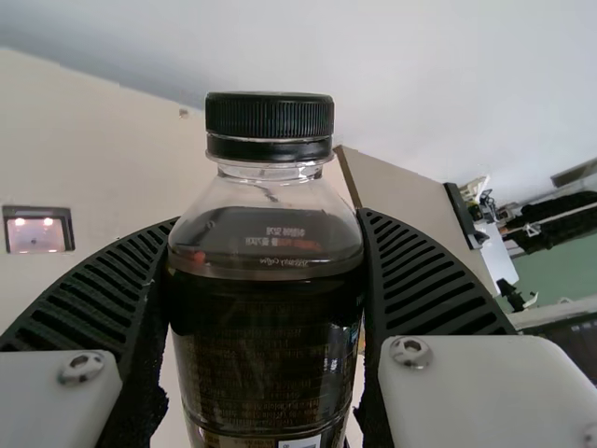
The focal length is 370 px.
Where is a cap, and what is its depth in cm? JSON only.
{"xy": [254, 126], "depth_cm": 9.6}
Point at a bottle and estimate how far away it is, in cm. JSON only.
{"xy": [264, 279], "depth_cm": 9.0}
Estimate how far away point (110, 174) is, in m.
0.474
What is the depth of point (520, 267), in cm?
299.4
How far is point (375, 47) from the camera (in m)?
0.648
